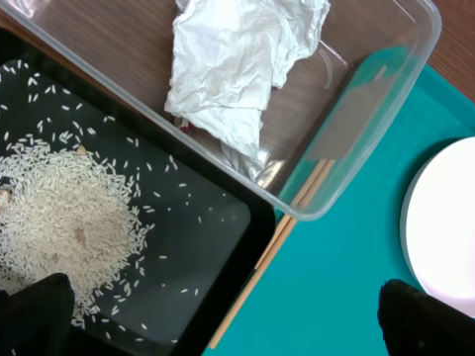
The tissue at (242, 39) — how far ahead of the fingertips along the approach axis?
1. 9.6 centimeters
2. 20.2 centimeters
2
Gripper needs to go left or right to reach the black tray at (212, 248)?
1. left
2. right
1
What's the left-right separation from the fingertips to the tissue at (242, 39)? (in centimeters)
1.1 centimeters to the right
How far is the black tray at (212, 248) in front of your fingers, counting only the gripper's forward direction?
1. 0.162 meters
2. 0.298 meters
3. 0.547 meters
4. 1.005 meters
1
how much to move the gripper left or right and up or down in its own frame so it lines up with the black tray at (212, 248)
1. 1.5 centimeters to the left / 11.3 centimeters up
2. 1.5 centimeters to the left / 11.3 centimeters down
2
